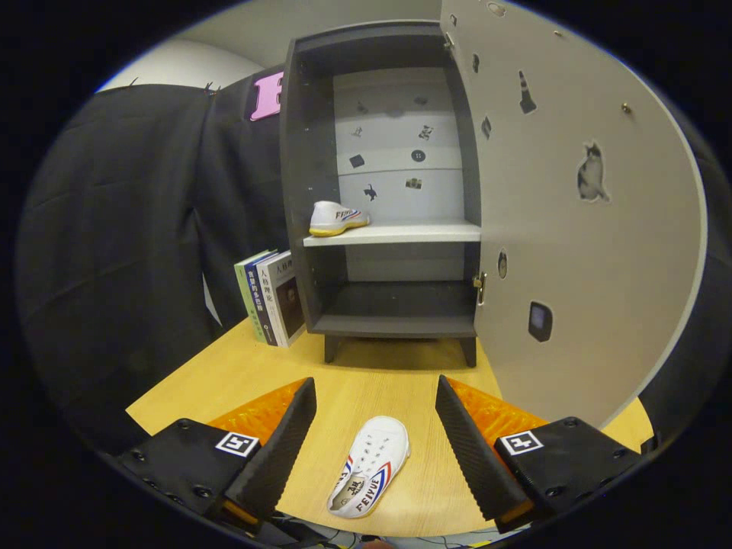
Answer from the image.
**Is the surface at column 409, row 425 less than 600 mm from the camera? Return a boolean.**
true

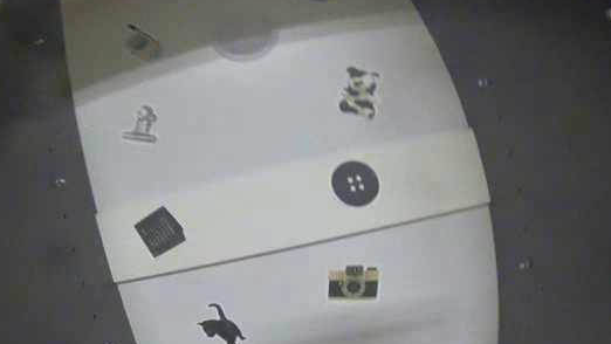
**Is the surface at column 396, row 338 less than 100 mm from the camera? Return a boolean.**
false

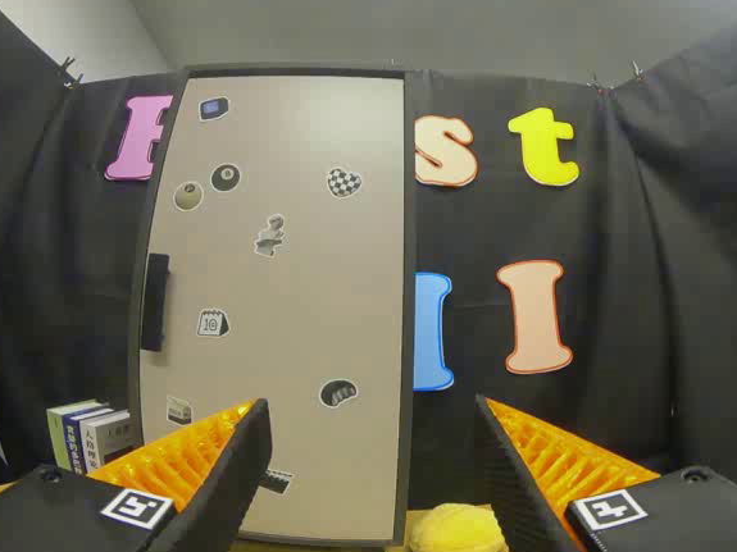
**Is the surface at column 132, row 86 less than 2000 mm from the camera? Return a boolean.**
true

